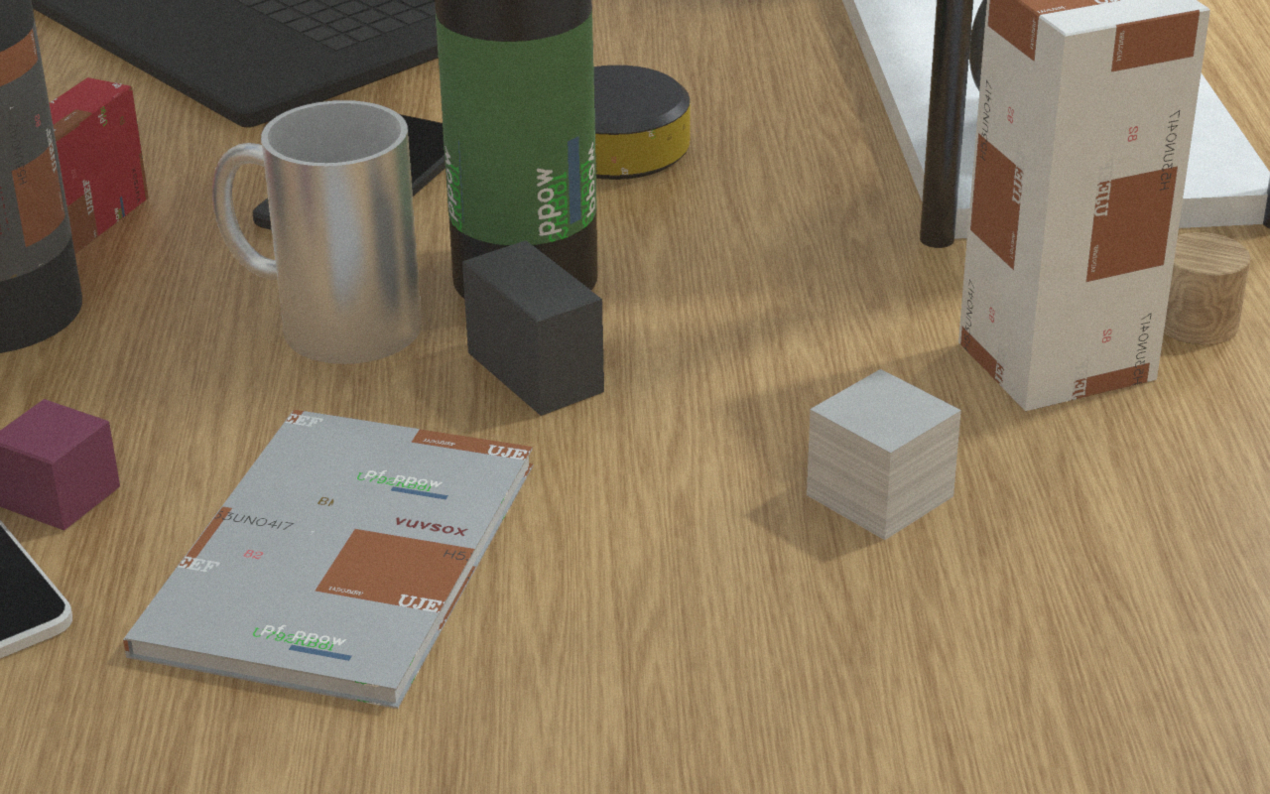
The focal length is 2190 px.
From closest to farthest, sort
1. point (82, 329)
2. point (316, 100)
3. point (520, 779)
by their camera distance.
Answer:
point (520, 779) < point (82, 329) < point (316, 100)

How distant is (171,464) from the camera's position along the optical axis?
1.00 m

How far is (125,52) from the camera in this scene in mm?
1364

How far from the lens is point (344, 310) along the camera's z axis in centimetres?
105.8

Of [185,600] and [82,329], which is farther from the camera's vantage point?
[82,329]

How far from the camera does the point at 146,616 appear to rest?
896mm

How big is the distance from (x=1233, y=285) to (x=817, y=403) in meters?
0.21

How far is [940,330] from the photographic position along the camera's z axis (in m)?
1.09

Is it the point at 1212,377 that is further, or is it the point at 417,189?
the point at 417,189

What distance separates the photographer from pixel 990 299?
3.419 ft

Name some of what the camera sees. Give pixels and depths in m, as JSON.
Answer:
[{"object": "cylinder", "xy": [1206, 289], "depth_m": 1.064}, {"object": "mug", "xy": [333, 228], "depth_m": 1.033}]

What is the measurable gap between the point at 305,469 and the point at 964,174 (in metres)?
0.42

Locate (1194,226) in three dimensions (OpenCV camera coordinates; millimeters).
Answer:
(302, -92, 1181)

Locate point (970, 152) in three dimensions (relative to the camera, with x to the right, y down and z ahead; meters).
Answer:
(0.187, -0.136, 1.218)

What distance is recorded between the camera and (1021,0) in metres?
0.96

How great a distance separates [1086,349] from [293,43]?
0.58 meters

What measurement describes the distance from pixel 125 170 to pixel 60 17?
26.9cm

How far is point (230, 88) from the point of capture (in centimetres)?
131.0
